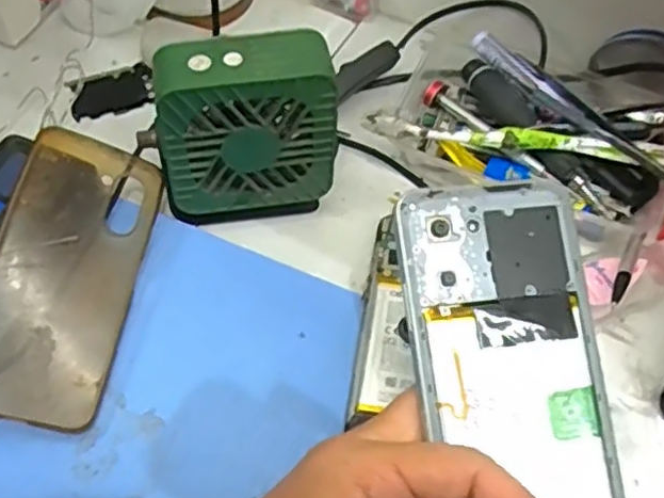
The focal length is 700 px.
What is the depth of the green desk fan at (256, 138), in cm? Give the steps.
Edges: (244, 35), (244, 220)
True size ≈ 10.5 cm
Apparent size = 220 - 35 = 185 px
Distance from the camera = focal length × true size / apparent size = 700 × 10.5 / 185 = 39.7 cm
